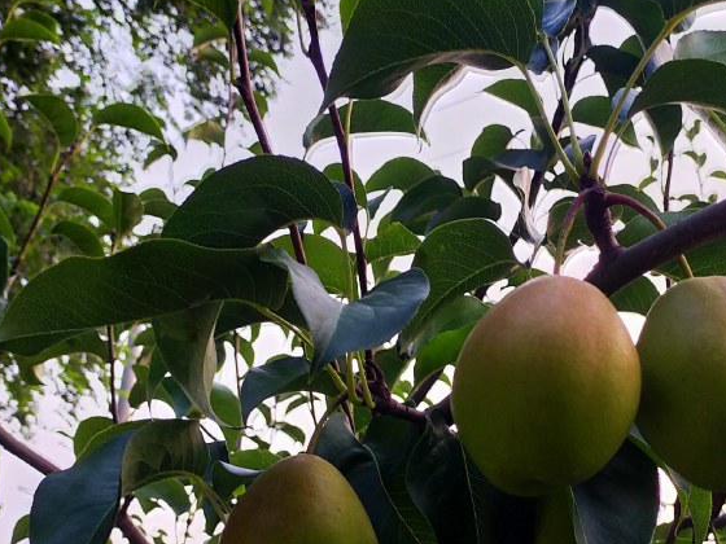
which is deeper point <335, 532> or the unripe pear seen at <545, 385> point <335, 532>
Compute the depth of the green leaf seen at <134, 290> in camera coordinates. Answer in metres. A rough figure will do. 0.43m
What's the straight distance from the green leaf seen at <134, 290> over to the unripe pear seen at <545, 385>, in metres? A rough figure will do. 0.15m
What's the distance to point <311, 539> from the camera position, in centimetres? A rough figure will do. 43cm
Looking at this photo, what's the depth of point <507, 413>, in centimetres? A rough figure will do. 38cm
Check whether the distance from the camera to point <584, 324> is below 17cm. no
